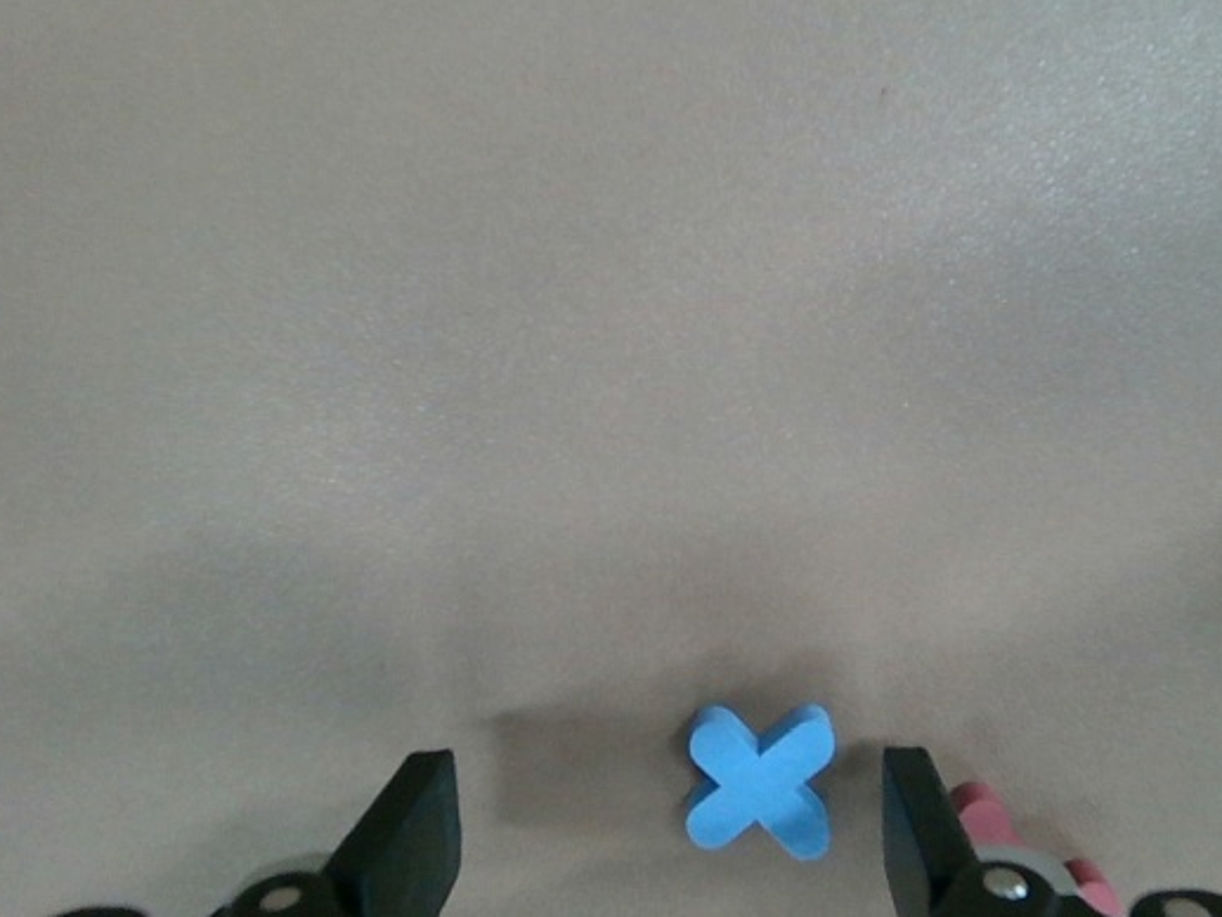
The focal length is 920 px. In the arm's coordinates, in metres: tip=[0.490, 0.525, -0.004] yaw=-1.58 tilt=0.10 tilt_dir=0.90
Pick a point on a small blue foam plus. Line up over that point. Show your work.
Small blue foam plus: pixel (762, 778)
Spot straight below the gripper: (668, 781)
Offset right in the image ≈ 0.017 m
Offset up in the image ≈ 0.004 m
Image right, in the arm's axes = (cos(yaw), sin(yaw)) = (cos(-1.58), sin(-1.58)) = (-0.009, -1.000)
Image up, in the arm's axes = (-sin(yaw), cos(yaw)) = (1.000, -0.009)
Move = offset right · image right + offset up · image up = 0.017 · (-0.009, -1.000) + 0.004 · (1.000, -0.009) = (0.004, -0.017) m
New position = tip + move = (0.490, 0.525) + (0.004, -0.017) = (0.494, 0.508) m
Length of the move = √(0.004² + (-0.017)²) = 0.017 m
Lined up to begin with (within 0.02 m)? 0.017 < 0.02, so yes
